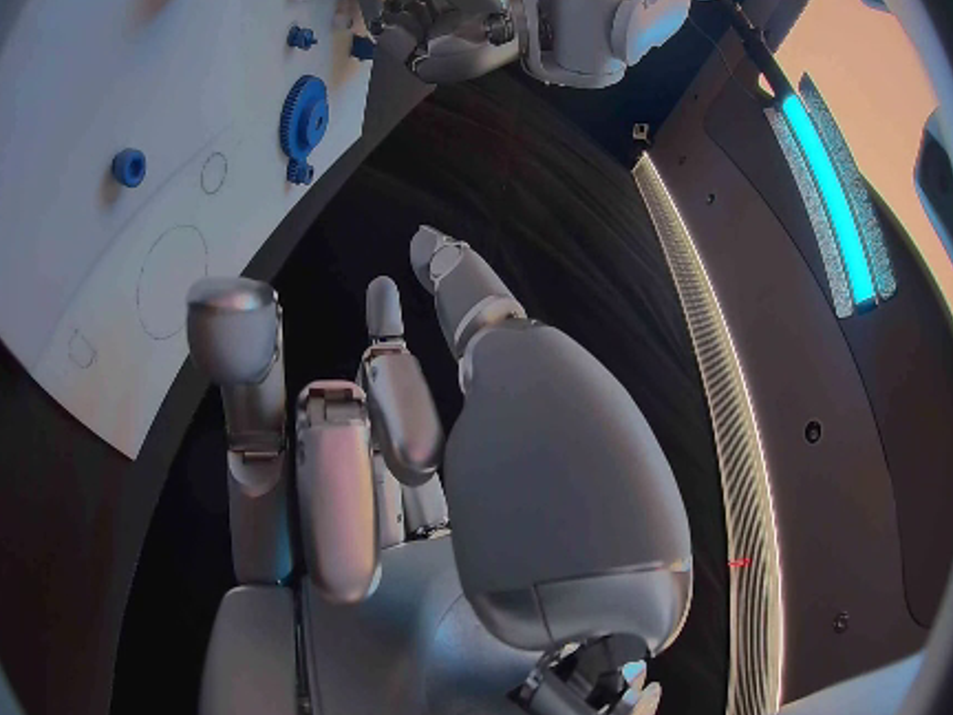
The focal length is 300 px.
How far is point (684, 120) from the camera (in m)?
1.899
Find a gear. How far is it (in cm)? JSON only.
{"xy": [303, 113], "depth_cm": 19.0}
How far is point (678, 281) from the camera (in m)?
1.570
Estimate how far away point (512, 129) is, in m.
1.538
